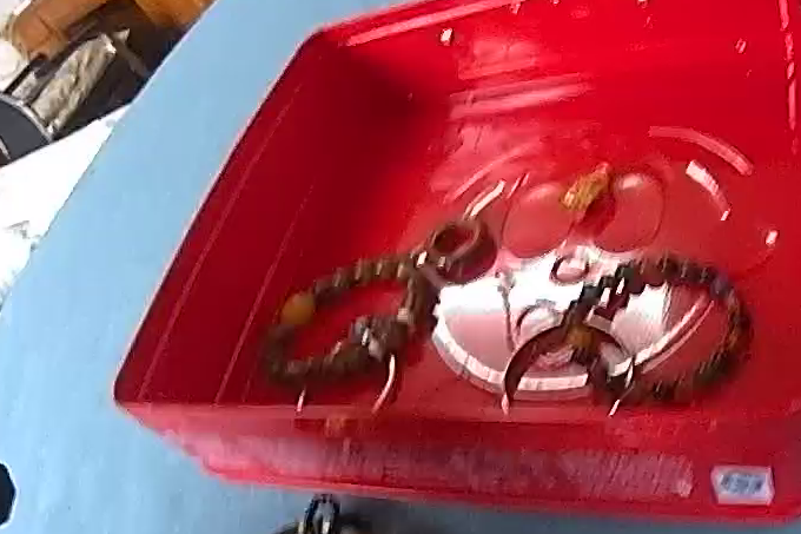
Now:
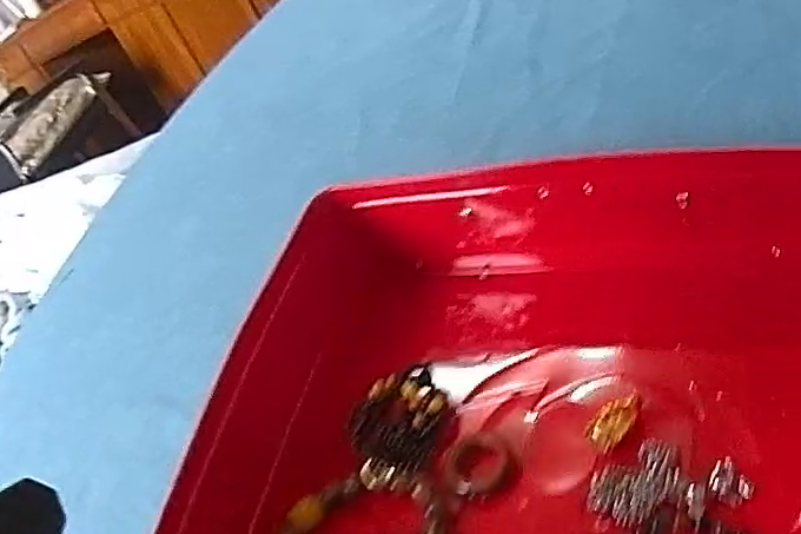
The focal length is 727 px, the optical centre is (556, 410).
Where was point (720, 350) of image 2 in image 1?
[688, 128]
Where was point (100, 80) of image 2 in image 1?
[120, 38]
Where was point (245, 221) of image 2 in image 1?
[254, 95]
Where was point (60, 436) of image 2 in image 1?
[80, 302]
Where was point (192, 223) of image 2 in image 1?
[206, 107]
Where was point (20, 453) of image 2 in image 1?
[42, 326]
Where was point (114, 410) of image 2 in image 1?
[130, 268]
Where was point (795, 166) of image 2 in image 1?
out of view
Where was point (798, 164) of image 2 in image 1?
out of view
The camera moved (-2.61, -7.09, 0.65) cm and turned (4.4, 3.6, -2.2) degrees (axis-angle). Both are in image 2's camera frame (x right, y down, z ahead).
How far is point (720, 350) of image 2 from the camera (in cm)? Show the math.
In image 1: (688, 128)
Lens distortion: too large to triangulate
Depth ≈ 29.4 cm
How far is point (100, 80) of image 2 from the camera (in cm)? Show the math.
In image 1: (120, 38)
Lens distortion: too large to triangulate
Depth ≈ 186.0 cm
